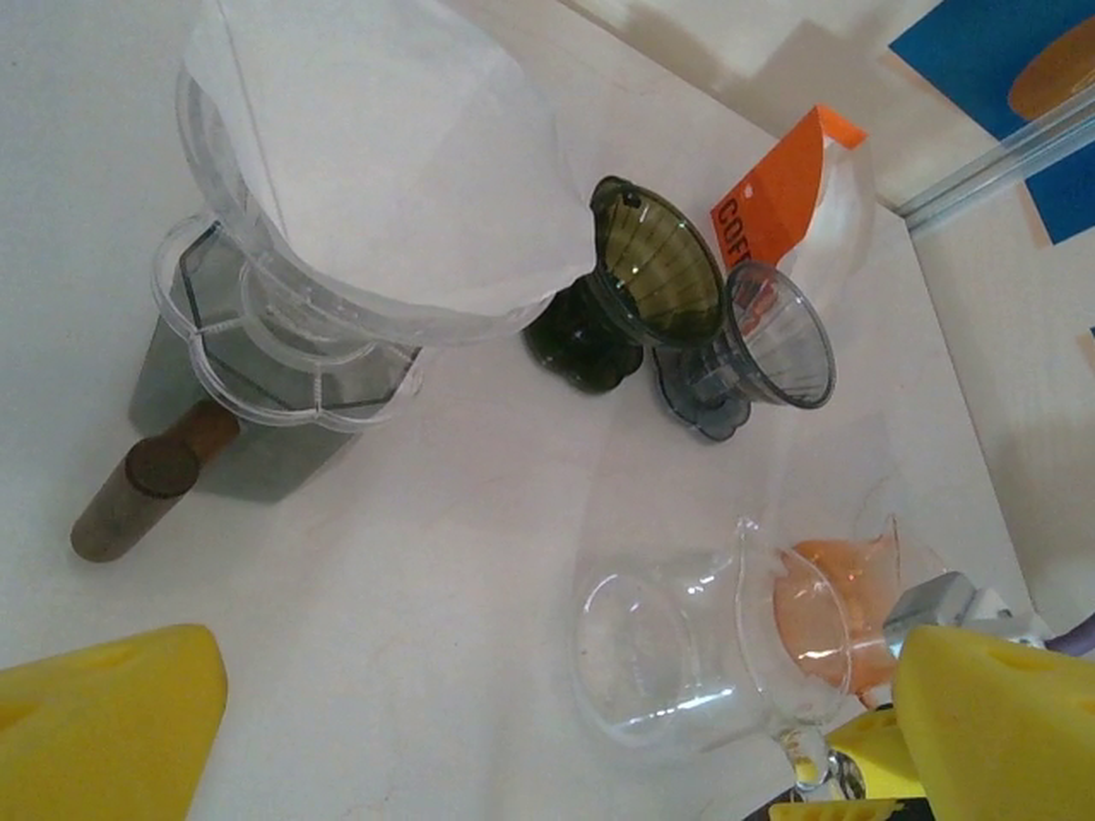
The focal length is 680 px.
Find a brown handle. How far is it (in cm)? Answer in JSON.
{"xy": [161, 466], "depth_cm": 18.6}
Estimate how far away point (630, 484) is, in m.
0.418
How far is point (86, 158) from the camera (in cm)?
29.7
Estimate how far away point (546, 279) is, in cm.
16.9
